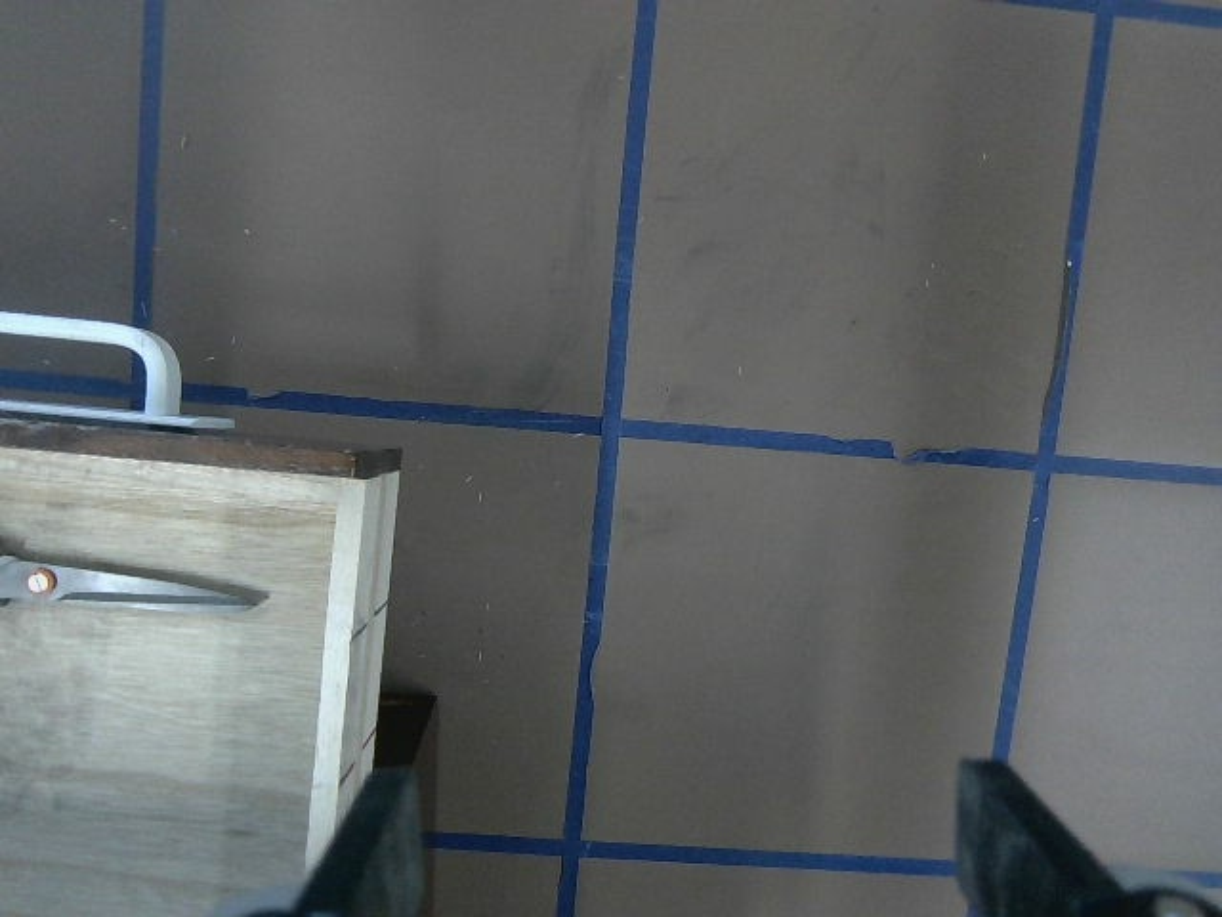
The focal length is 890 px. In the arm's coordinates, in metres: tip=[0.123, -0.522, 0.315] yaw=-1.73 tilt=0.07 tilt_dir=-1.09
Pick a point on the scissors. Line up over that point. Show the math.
Scissors: at (27, 581)
Spot straight below the gripper: (611, 532)
Gap right in the picture ≈ -0.232 m
Gap up in the picture ≈ 0.006 m (measured parallel to the ground, though from here the point appears below the landing spot)
Picture right, in the arm's axes = (cos(yaw), sin(yaw)) = (cos(-1.73), sin(-1.73)) = (-0.159, -0.987)
Picture up, in the arm's axes = (-sin(yaw), cos(yaw)) = (0.987, -0.159)
Move = gap right × picture right + gap up × picture up = -0.232 × (-0.159, -0.987) + 0.006 × (0.987, -0.159) = (0.043, 0.228) m
New position = tip + move = (0.123, -0.522) + (0.043, 0.228) = (0.166, -0.294) m
Length of the move = √(0.043² + 0.228²) = 0.232 m
Lined up before moving (within 0.02 m)? 0.232 ≥ 0.02, so no
